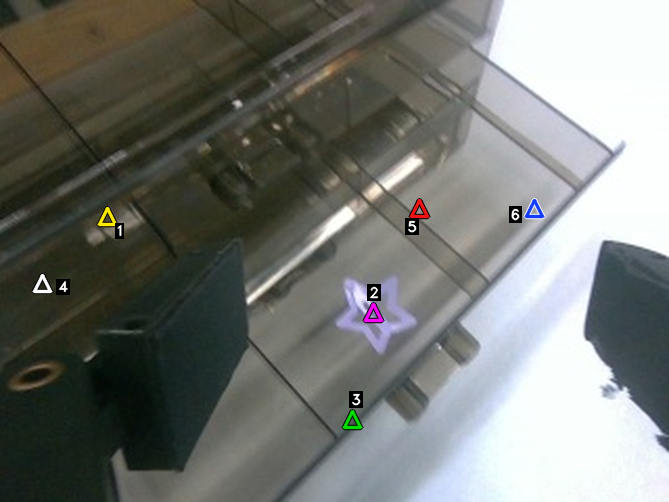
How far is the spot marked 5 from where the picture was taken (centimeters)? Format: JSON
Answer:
{"answer_cm": 23}
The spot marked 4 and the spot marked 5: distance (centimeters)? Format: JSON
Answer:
{"answer_cm": 16}
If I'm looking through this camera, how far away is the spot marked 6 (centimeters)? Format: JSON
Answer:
{"answer_cm": 22}
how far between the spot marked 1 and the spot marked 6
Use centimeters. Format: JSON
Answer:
{"answer_cm": 19}
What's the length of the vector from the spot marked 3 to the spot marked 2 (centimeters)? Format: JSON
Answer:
{"answer_cm": 5}
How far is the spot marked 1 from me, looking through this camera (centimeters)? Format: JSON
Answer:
{"answer_cm": 12}
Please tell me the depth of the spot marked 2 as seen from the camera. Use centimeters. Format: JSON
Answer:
{"answer_cm": 20}
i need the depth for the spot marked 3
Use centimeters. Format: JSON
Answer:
{"answer_cm": 18}
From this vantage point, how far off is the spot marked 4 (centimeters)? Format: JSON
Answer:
{"answer_cm": 12}
